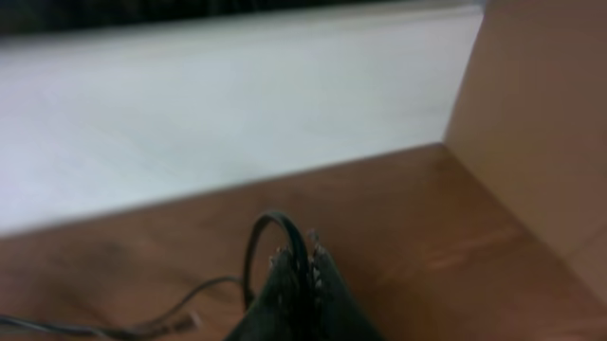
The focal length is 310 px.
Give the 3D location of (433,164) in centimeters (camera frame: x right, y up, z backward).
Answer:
(36.2, 1.3, -83.5)

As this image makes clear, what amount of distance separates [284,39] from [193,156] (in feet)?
1.06

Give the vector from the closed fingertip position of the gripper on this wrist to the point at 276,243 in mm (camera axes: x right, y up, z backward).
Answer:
(-51, -125, -562)

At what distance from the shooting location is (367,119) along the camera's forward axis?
0.77 metres

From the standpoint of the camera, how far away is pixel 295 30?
58.0 cm

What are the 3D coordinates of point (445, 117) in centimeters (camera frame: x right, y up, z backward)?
(39.9, 14.2, -84.7)

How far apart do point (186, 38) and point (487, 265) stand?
0.72m

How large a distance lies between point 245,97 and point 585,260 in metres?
0.73

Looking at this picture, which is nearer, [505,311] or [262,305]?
[262,305]

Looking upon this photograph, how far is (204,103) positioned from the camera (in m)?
0.62

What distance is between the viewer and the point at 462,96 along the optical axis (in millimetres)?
781

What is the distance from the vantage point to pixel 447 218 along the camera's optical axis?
0.70 m

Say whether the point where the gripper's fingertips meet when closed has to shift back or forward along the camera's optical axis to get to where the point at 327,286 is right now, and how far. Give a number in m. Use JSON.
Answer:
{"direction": "back", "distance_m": 0.024}

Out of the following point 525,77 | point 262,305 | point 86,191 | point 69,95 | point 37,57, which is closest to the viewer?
point 262,305

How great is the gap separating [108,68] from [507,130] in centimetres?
80.8

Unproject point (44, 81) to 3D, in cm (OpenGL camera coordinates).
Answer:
(-43.3, 14.7, -51.4)

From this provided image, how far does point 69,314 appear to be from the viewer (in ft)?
1.81

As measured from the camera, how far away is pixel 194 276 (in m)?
0.60

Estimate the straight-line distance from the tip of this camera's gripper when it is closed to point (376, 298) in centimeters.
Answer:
53.3

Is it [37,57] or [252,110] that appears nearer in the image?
[37,57]

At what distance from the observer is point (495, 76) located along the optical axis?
26.40 inches

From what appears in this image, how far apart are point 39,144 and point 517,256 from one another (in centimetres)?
96.8

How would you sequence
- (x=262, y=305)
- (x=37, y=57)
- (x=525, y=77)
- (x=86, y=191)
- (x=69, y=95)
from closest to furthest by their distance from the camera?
(x=262, y=305) < (x=37, y=57) < (x=69, y=95) < (x=525, y=77) < (x=86, y=191)

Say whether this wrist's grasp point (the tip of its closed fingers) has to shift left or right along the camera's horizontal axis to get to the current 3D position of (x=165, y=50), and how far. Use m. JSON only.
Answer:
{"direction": "left", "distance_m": 0.237}

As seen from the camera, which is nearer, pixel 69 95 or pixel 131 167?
pixel 69 95

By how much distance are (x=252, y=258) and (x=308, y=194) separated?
21.0 cm

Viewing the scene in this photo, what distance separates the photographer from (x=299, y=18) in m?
0.57
